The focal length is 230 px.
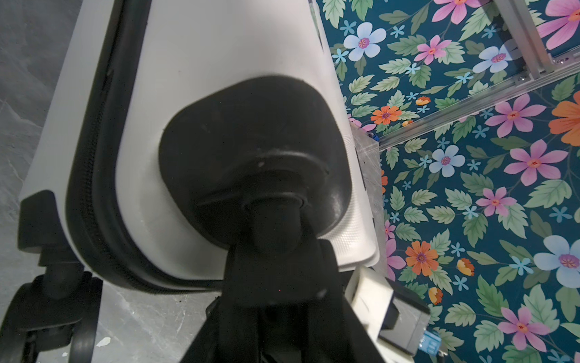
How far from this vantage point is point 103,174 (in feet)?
0.275

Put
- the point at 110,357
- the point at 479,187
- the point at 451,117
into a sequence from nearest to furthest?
the point at 110,357
the point at 479,187
the point at 451,117

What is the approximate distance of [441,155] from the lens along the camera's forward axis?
0.664m

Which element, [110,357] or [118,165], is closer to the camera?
[118,165]

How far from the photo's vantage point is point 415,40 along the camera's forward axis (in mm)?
493

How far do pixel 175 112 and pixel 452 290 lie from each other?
2.359ft

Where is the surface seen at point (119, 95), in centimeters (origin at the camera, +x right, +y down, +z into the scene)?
(-6.9, -3.3, 9.0)

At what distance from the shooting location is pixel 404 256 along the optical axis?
679 millimetres

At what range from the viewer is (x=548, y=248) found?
1.556ft

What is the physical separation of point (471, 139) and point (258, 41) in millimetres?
730

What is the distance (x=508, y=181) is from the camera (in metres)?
0.543

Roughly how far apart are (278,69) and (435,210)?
2.310ft

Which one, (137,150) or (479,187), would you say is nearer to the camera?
(137,150)

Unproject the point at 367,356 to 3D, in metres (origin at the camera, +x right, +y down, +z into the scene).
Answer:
(0.019, 0.040, 0.056)

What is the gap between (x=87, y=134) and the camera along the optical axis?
89 mm

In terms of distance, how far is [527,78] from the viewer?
0.534 meters

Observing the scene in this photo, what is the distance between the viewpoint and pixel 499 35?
471 mm

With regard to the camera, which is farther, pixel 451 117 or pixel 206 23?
pixel 451 117

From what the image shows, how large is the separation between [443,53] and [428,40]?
5.6 centimetres

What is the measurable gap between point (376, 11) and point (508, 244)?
0.551 m

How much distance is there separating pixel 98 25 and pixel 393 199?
0.780 m

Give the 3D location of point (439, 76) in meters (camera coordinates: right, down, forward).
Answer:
(0.373, -0.246, 0.571)

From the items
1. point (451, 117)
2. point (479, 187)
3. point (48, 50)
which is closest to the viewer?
point (48, 50)
